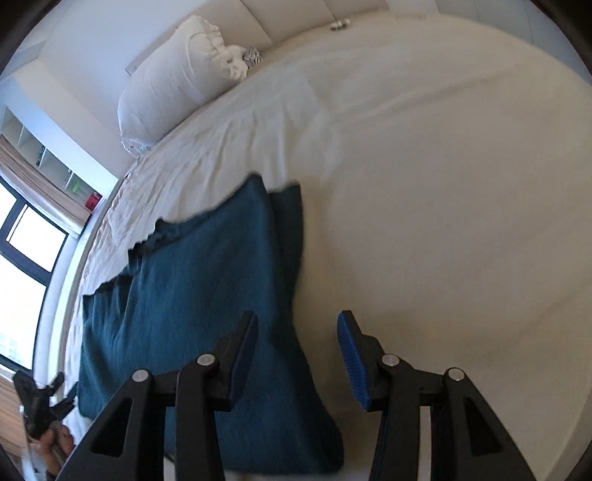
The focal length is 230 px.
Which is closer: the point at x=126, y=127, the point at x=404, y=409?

the point at x=404, y=409

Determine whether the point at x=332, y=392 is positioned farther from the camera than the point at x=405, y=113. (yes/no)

no

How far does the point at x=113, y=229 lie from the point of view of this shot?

about 55.5 cm

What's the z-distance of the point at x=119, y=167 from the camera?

about 148.3 cm

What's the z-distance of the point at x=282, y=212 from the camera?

about 20.1 cm

